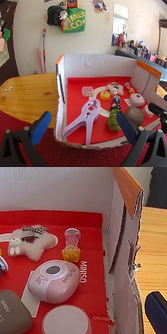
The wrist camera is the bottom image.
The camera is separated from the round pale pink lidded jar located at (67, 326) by 134 mm.
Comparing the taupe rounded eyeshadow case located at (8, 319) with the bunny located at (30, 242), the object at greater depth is the bunny.
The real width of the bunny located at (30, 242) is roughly 57 mm.
